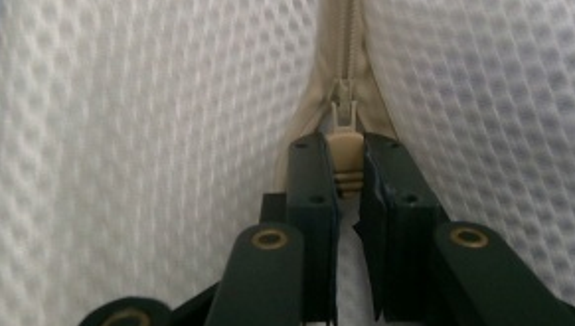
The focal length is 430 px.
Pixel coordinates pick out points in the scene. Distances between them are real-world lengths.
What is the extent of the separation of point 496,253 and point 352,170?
3.7 cm

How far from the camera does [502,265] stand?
0.060 metres

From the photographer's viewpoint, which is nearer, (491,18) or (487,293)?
(487,293)

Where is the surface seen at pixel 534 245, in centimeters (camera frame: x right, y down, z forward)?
(5.5, 1.9, 9.4)

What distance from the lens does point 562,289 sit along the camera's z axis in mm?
92

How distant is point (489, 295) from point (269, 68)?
0.221 ft

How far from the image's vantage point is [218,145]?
100 millimetres

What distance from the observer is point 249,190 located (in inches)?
4.09

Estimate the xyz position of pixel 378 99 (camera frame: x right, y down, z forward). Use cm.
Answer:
(2.3, -1.6, 10.8)

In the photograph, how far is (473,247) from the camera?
0.208ft

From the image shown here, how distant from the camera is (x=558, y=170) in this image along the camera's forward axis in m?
0.088

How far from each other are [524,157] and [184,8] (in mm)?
81

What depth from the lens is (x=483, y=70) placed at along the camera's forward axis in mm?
91

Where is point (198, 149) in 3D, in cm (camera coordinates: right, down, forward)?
(-2.0, -0.3, 9.8)

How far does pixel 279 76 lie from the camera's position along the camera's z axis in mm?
101

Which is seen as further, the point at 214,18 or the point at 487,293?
the point at 214,18

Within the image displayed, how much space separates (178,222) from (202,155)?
16 mm

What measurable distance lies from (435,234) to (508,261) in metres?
0.011

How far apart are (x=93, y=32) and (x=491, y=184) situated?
0.090m

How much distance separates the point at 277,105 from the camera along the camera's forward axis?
10.3 centimetres
